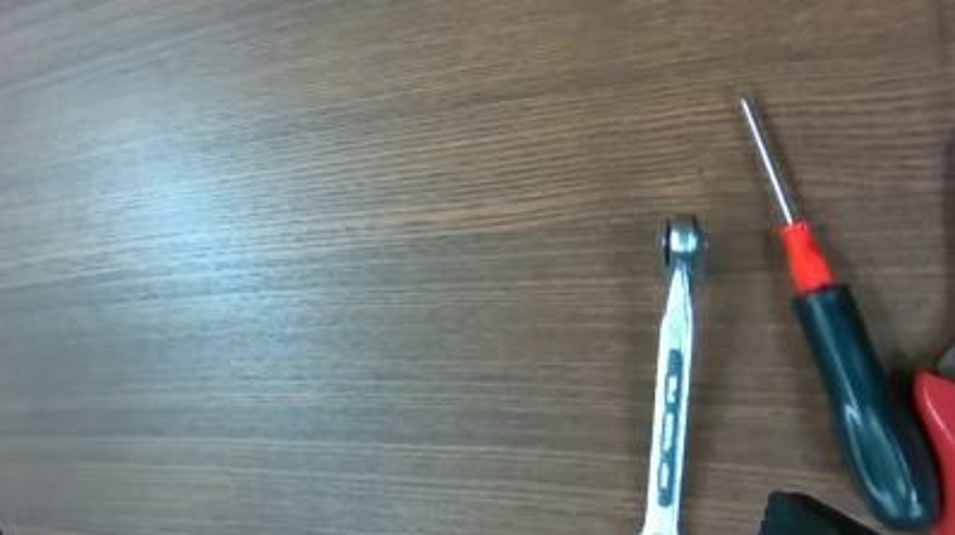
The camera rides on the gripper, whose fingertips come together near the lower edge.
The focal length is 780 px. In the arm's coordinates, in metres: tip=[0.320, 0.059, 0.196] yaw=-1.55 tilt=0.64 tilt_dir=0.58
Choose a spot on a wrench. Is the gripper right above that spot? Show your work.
Wrench: at (668, 401)
Where the gripper would land: (588, 387)
Offset right in the image ≈ 0.028 m
Offset up in the image ≈ -0.003 m
Image right, in the arm's axes = (cos(yaw), sin(yaw)) = (cos(-1.55), sin(-1.55)) = (0.021, -1.000)
Image up, in the arm's axes = (-sin(yaw), cos(yaw)) = (1.000, 0.021)
Move = offset right × image right + offset up × image up = 0.028 × (0.021, -1.000) + (-0.003) × (1.000, 0.021) = (-0.002, -0.028) m
Target = tip + move = (0.320, 0.059) + (-0.002, -0.028) = (0.318, 0.031) m
Length of the move = √((-0.002)² + (-0.028)²) = 0.028 m
Lined up (within 0.02 m)? 0.028 ≥ 0.02, so no
